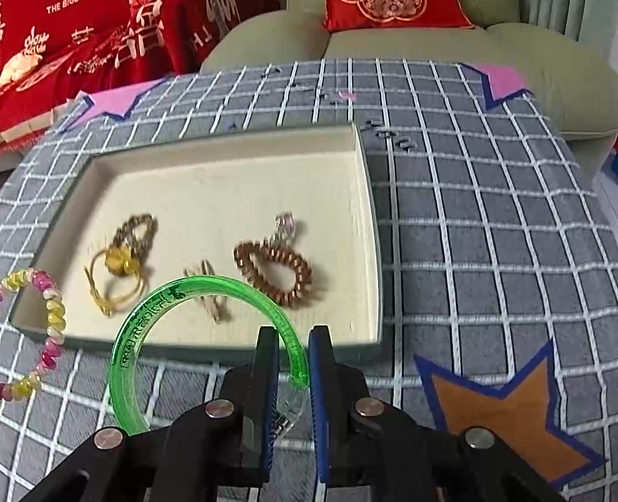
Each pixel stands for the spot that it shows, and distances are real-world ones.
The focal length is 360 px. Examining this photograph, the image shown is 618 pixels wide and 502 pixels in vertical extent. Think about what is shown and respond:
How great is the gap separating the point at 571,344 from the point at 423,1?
908 millimetres

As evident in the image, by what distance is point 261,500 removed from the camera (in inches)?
6.67

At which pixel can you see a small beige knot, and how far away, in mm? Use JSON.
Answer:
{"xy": [214, 310], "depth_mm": 241}

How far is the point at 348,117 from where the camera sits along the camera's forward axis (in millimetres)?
371

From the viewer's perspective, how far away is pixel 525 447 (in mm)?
168

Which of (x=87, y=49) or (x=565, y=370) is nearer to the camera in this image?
(x=565, y=370)

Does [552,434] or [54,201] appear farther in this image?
[54,201]

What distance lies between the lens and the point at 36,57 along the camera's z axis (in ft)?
3.812

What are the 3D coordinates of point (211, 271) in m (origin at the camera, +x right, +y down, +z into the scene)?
(-0.073, 0.016, 0.263)

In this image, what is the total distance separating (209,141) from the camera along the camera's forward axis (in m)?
0.326

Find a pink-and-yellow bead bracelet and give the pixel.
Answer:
[50, 317]

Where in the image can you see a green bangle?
(156, 311)

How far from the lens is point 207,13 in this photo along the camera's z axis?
776 millimetres

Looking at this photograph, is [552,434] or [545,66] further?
[545,66]

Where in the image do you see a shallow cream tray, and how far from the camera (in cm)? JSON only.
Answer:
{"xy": [368, 222], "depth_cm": 25.8}

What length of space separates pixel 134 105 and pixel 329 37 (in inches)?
22.67

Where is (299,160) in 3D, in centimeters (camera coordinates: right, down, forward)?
(-0.8, -8.5, 33.2)

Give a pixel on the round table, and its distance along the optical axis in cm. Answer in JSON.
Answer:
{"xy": [506, 257], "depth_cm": 25.0}

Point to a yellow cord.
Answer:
(121,257)

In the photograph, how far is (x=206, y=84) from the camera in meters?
0.464

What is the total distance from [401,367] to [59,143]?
0.540 meters

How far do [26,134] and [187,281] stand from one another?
1400 mm

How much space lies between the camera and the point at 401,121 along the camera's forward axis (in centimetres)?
35.9
